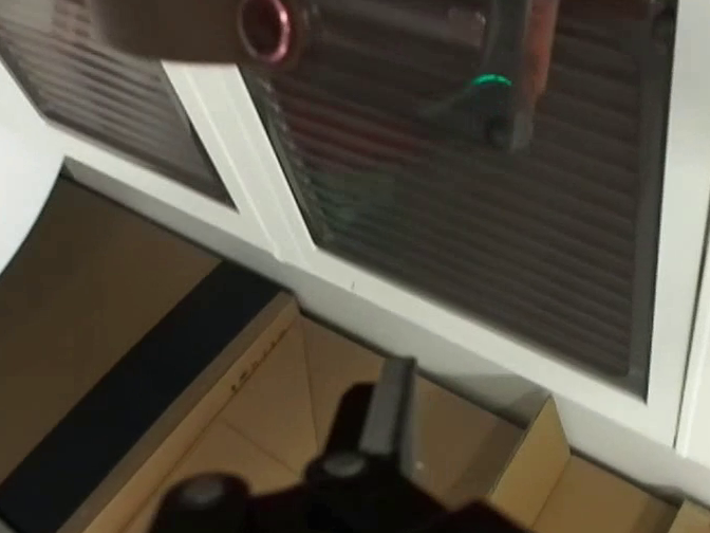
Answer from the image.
From this vantage point, how far off is the ribbed door seen at (x=481, y=226)? [centimetres]
35.3
As seen in the photo, which lies farther from the camera: pixel (x=193, y=333) or pixel (x=322, y=140)?
pixel (x=193, y=333)
Any idea how far the ribbed door seen at (x=481, y=226) is from pixel (x=474, y=309)? [centimetres]
6.8
